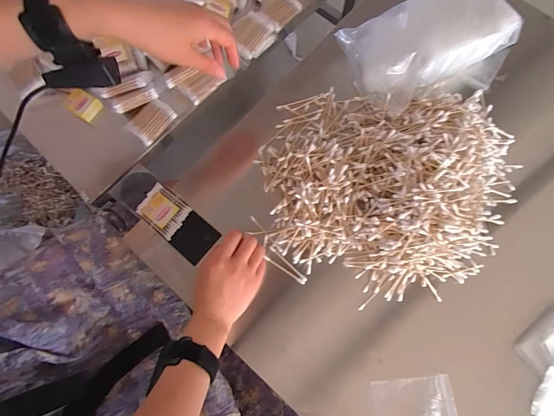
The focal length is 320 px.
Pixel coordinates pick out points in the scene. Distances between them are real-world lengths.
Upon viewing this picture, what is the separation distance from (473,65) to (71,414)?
0.803m

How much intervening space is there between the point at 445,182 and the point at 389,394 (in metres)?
0.299

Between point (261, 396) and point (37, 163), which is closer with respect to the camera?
point (261, 396)

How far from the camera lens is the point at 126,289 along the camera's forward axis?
0.484 metres

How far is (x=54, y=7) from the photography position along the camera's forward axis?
28.7cm

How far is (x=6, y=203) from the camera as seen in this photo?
807mm

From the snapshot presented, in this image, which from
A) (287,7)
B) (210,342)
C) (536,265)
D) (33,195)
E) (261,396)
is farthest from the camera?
(33,195)

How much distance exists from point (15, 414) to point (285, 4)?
0.713m

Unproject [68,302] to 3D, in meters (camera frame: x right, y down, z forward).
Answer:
(-0.298, 0.135, 0.462)

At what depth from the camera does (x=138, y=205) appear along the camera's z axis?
49.6 centimetres

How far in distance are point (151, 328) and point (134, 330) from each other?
1.14 inches

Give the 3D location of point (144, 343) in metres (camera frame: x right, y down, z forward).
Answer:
(-0.198, 0.202, 0.483)

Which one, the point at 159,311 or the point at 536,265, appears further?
the point at 536,265

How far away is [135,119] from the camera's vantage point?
53.5 centimetres

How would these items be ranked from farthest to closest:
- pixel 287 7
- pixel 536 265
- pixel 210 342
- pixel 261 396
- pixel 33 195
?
1. pixel 33 195
2. pixel 536 265
3. pixel 287 7
4. pixel 261 396
5. pixel 210 342

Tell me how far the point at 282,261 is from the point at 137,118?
1.101 feet

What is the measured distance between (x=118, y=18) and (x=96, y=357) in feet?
1.523

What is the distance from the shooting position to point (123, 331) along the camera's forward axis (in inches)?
20.75

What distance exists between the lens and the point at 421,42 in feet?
1.636

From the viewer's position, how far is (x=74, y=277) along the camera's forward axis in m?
0.477

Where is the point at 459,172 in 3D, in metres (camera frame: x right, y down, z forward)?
(0.258, -0.050, 0.455)

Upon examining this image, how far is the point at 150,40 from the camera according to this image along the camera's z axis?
322 mm

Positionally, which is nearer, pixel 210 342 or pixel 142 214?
pixel 210 342
